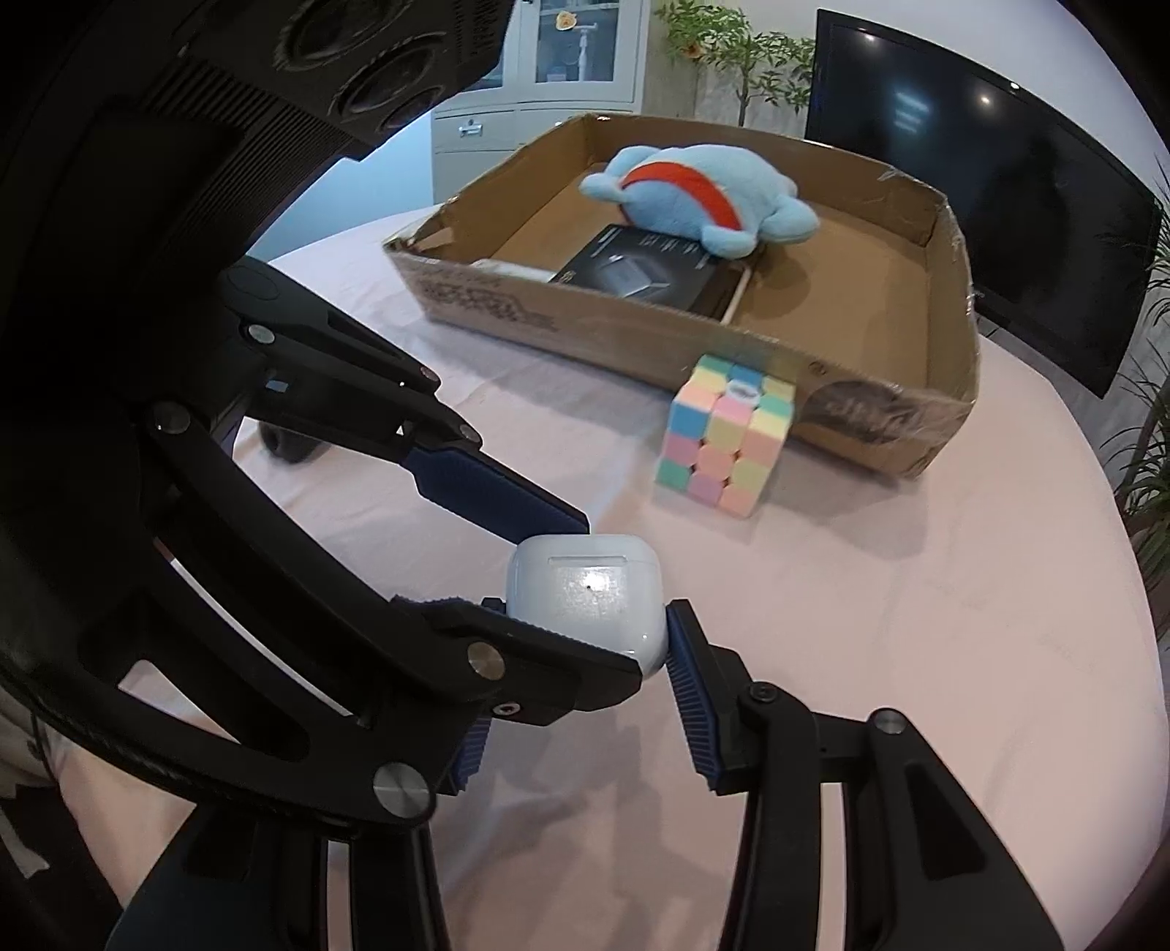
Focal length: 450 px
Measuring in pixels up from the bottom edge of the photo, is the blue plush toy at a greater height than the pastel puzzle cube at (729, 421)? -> yes
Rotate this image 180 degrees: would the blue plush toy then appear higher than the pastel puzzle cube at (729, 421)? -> no
